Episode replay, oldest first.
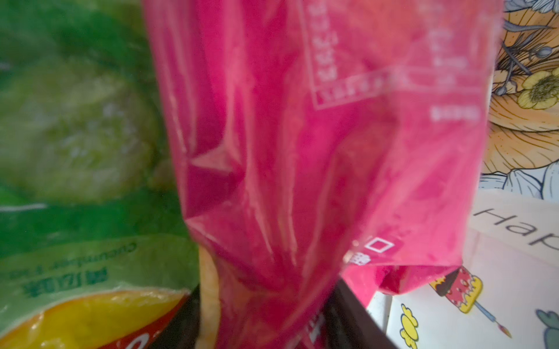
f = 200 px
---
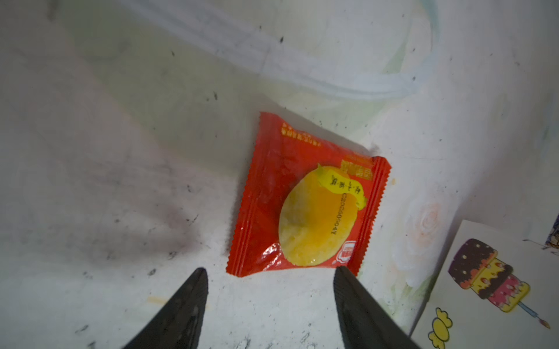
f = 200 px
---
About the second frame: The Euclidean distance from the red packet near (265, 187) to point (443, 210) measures 23cm.
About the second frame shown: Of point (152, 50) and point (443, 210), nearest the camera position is point (152, 50).
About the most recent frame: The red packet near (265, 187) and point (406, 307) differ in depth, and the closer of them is the red packet near (265, 187).
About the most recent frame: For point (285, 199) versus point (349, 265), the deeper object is point (349, 265).
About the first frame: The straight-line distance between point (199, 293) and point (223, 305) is 1cm.
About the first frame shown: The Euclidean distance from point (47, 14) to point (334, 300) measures 12cm.
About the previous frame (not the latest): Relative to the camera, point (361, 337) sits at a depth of 5cm.
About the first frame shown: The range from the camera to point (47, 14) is 5cm.
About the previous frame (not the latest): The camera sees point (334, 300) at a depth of 7cm.
